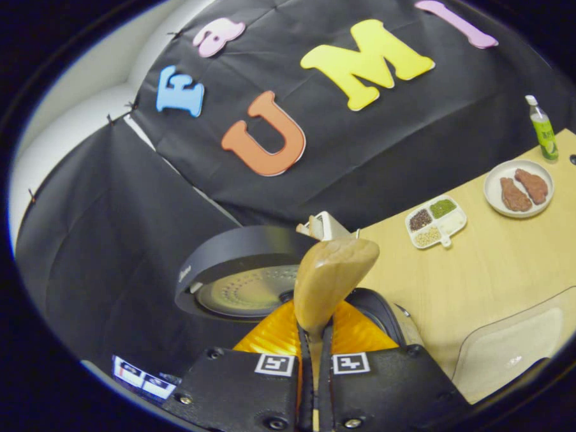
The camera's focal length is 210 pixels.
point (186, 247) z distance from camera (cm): 78.9
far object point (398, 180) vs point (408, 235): point (398, 180)
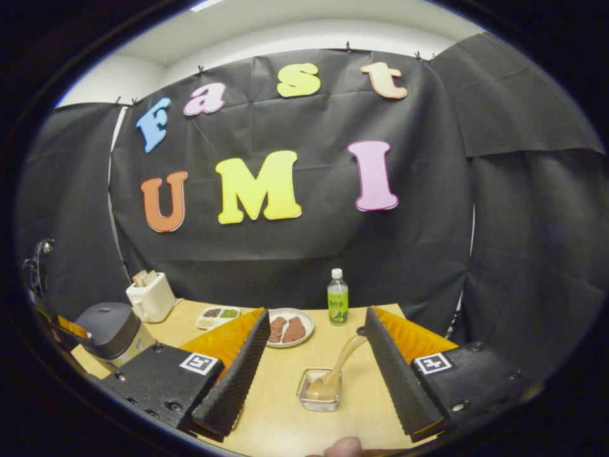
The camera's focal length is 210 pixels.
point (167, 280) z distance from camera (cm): 84.8
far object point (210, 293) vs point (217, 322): point (210, 293)
